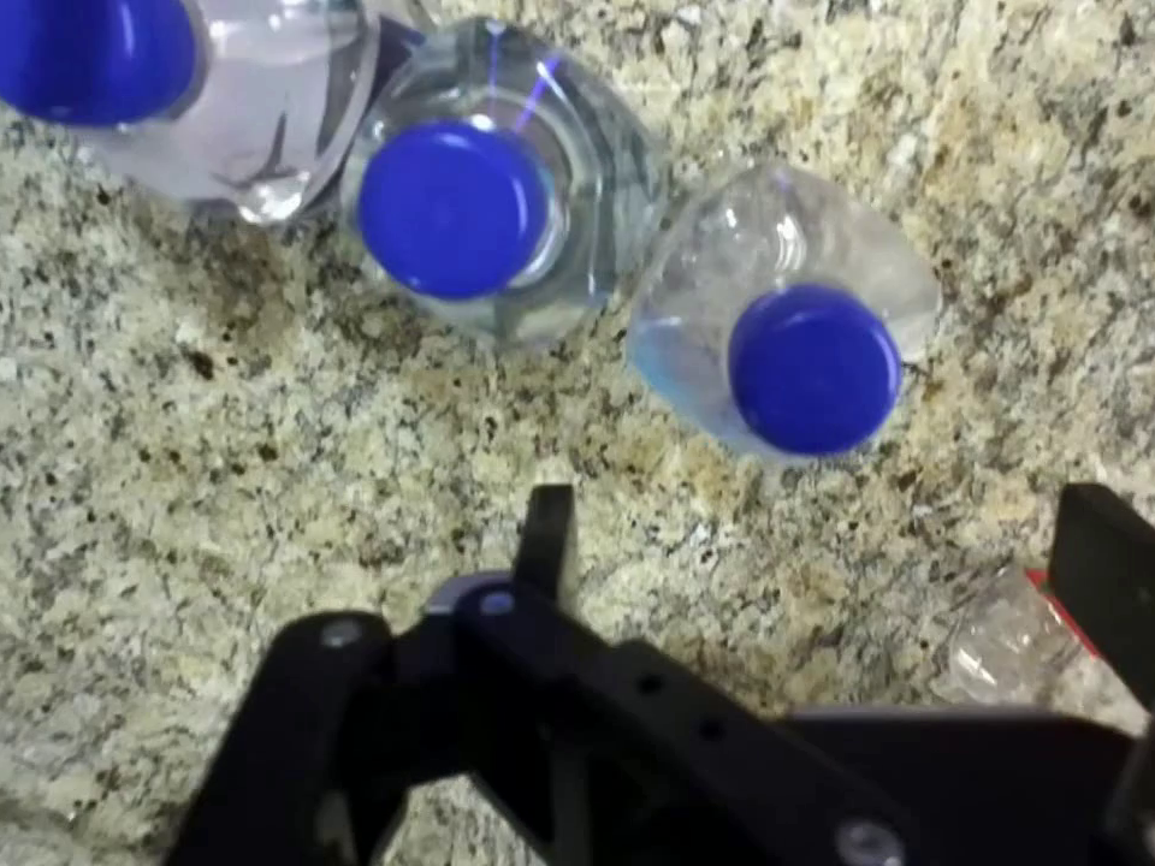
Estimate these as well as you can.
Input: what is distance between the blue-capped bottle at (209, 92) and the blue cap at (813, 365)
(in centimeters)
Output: ~12.2 cm.
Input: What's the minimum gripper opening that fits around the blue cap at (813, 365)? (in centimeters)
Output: ~3.0 cm.
